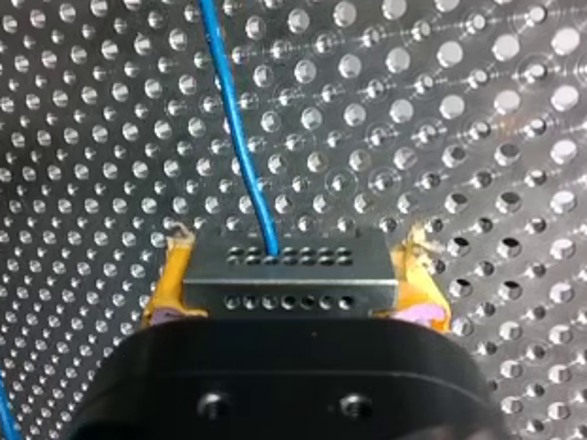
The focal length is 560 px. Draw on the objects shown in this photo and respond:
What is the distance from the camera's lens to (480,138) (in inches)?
9.05

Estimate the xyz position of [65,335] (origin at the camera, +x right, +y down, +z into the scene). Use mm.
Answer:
(-153, 77, 378)

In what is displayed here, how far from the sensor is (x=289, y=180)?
27.0cm

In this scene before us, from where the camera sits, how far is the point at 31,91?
310 millimetres

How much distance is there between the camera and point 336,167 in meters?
0.258

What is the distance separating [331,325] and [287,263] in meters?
0.036

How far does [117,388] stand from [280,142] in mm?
198

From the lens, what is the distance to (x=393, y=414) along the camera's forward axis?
71 mm

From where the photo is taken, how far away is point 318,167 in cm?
26.2

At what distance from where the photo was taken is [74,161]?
1.040ft

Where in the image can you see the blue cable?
(236, 136)

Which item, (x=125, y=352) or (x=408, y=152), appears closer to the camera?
(x=125, y=352)

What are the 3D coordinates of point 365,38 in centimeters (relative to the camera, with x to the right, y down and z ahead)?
(2.9, -7.4, 23.3)

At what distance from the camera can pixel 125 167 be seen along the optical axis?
11.99 inches

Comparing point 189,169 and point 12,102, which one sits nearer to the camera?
point 189,169

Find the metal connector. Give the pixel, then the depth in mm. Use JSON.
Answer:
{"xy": [289, 287], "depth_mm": 115}

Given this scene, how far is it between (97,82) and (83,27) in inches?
1.05

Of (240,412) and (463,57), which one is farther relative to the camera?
(463,57)

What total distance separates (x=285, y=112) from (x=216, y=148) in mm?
44
